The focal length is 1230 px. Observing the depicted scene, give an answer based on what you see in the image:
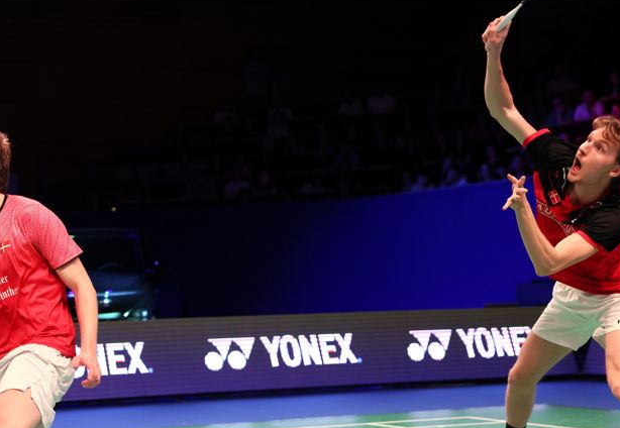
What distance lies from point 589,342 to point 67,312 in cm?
886

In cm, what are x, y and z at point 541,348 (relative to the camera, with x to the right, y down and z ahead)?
(117, 68, 627)

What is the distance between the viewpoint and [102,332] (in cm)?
1073

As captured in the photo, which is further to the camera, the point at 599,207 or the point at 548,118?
the point at 548,118

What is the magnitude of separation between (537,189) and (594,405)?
16.2ft

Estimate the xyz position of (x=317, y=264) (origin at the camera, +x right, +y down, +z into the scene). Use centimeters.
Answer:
(13, 85, 2049)

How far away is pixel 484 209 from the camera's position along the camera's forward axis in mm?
17057

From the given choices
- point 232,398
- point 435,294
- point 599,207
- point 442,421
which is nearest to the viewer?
point 599,207

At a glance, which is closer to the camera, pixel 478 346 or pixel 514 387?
pixel 514 387

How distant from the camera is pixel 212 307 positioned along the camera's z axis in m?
21.8

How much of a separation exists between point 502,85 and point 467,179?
12055 mm

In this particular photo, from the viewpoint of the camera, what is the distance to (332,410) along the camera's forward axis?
10451 millimetres

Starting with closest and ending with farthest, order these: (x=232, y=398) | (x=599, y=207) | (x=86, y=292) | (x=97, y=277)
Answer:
(x=86, y=292)
(x=599, y=207)
(x=232, y=398)
(x=97, y=277)

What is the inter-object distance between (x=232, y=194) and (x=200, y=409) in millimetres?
10555

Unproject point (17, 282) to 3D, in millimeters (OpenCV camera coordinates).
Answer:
(-1105, 258, 4614)

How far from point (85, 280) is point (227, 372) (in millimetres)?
6822

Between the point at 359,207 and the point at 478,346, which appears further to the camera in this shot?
the point at 359,207

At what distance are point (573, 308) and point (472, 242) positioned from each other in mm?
11462

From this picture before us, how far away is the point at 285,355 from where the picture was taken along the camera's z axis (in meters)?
11.6

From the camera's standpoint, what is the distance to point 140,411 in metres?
10.5

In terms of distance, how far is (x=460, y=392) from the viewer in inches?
462

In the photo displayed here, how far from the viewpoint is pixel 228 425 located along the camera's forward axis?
947cm

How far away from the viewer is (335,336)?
11811 mm
